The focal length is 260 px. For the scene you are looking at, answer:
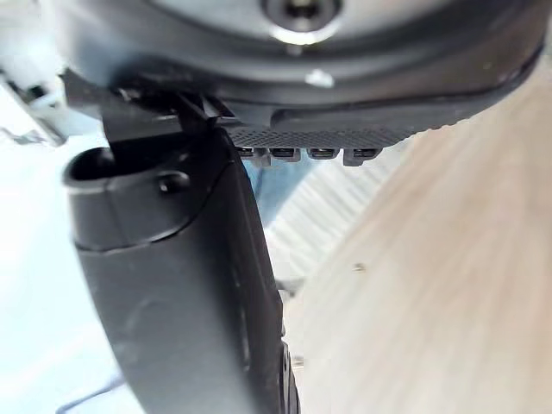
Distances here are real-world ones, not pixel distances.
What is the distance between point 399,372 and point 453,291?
82 millimetres

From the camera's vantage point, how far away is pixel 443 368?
0.186 metres

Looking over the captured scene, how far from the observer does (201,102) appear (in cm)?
5.2

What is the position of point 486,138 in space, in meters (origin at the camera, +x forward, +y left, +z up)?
(0.313, -0.246, 0.087)

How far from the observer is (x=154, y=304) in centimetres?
4.8

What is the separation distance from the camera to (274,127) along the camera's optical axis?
6.4 centimetres

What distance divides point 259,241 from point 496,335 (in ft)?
0.786

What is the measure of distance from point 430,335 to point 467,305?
1.74 inches

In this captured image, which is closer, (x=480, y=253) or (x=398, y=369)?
(x=398, y=369)

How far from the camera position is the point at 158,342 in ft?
0.167

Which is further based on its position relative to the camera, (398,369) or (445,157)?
(445,157)

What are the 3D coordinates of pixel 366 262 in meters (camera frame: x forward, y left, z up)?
(0.216, -0.071, -0.043)

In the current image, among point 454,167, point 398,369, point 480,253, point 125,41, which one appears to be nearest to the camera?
point 125,41

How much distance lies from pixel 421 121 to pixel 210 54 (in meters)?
0.044

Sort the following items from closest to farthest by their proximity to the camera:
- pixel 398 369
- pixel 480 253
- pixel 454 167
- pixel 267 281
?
pixel 267 281 → pixel 398 369 → pixel 480 253 → pixel 454 167

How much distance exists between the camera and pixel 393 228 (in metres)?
0.235

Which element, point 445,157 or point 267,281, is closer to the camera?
point 267,281

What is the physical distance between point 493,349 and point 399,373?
81 mm

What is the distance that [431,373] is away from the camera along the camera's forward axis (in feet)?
0.603

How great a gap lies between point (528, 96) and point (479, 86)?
19.20 inches

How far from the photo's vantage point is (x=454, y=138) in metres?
0.304

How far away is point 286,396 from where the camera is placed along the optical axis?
0.260 feet

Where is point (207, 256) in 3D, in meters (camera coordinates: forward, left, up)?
(0.047, 0.013, -0.008)
